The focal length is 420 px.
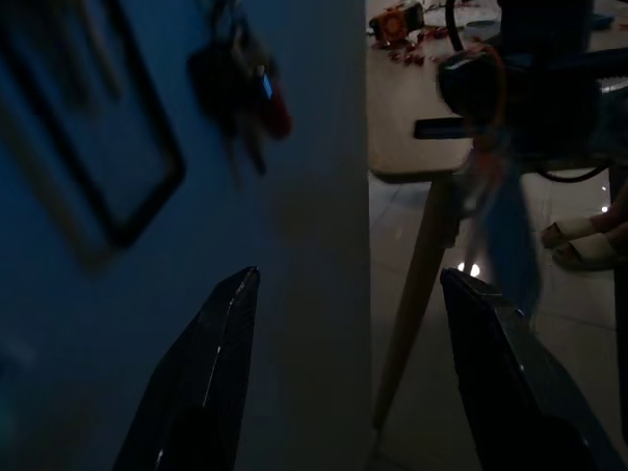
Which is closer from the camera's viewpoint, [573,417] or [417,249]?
[573,417]

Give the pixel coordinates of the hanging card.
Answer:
(501, 227)

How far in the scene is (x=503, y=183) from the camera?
0.204m

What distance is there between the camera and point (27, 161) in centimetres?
13.3

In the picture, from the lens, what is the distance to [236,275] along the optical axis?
0.105 metres

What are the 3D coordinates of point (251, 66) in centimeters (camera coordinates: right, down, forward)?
(-3.2, -8.7, 21.0)

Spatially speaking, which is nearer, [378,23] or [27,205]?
[27,205]

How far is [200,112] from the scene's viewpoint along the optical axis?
0.213 m

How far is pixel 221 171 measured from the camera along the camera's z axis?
23.7 centimetres

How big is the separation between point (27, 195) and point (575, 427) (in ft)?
0.523

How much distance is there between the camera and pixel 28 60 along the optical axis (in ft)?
0.421

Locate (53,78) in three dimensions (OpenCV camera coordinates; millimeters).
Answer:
(-87, -52, 136)

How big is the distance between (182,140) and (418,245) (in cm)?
48.8

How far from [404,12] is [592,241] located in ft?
2.694

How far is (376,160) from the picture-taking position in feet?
1.625

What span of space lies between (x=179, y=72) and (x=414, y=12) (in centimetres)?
86.5

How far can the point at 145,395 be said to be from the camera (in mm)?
72

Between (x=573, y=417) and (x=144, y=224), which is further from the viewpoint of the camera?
(x=144, y=224)
